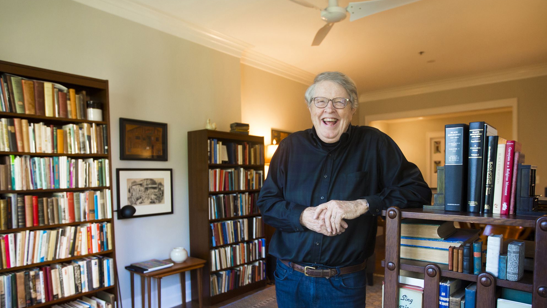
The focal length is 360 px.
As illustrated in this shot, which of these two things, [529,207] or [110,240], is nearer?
[529,207]

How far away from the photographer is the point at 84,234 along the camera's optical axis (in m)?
2.79

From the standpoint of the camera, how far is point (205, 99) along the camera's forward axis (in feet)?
13.6

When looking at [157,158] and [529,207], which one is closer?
[529,207]

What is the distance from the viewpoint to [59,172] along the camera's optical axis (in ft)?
8.82

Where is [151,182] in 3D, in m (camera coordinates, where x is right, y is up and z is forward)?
(-1.20, -0.28, 3.61)

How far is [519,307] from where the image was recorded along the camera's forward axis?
832mm

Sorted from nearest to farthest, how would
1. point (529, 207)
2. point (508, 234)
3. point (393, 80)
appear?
point (529, 207), point (508, 234), point (393, 80)

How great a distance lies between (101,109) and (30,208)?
2.90 feet

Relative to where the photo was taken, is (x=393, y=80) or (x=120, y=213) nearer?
(x=120, y=213)

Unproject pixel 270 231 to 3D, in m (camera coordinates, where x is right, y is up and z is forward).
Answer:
(-0.04, -0.95, 4.47)

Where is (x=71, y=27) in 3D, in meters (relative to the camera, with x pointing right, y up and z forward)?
(-1.68, 1.06, 3.07)

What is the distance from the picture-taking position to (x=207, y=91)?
417cm

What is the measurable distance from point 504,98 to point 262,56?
3.98 m

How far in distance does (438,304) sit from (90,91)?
3069 millimetres

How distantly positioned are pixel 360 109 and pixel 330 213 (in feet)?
21.7

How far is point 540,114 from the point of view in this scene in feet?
17.7

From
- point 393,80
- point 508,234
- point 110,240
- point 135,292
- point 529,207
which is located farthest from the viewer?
point 393,80

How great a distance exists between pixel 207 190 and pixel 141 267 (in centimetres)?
93

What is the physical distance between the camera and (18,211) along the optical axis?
2499 mm

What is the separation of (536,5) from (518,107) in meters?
2.70

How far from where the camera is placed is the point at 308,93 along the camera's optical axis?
1408mm

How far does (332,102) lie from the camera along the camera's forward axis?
4.39 ft
